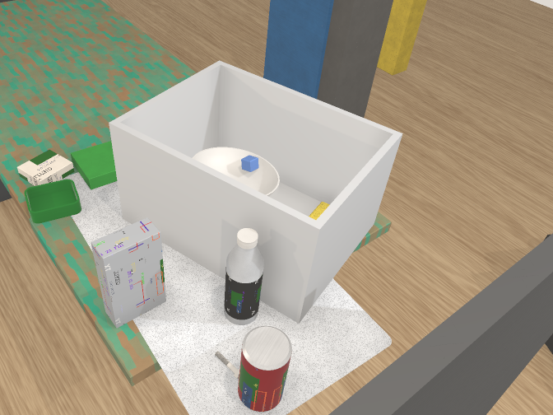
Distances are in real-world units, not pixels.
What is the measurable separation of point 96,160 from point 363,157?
0.548 meters

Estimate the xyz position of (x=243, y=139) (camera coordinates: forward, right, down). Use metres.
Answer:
(1.091, -0.070, -0.146)

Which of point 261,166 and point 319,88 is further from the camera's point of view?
point 319,88

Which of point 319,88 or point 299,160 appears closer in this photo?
point 299,160

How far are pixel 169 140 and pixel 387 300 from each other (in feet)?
3.990

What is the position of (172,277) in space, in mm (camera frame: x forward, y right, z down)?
(882, -182, 123)

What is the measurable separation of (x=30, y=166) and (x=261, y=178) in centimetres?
47.3

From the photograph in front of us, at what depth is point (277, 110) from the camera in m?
0.997

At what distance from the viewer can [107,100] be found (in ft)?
4.204

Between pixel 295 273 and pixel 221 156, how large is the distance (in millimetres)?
352

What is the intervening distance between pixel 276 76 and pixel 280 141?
1157mm

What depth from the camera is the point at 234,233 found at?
0.803 meters

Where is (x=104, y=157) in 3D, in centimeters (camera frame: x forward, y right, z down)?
(106.2, -36.3, -10.6)

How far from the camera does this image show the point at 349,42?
179.2 centimetres

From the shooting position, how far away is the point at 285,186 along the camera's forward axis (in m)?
1.092

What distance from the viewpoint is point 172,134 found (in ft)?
3.196

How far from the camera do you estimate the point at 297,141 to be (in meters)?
1.011

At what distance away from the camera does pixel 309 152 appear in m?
1.011

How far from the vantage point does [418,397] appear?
29.7cm

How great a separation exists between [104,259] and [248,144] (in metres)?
0.487
